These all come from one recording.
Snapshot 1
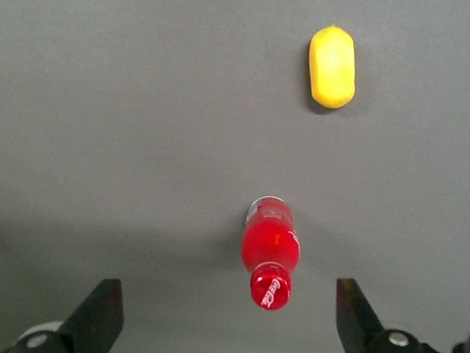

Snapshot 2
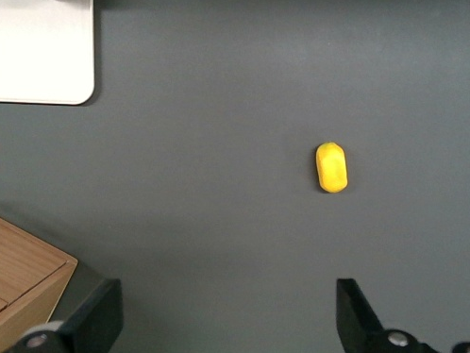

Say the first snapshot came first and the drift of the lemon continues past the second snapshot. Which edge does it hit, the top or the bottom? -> the bottom
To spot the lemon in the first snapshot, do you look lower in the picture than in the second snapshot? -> no
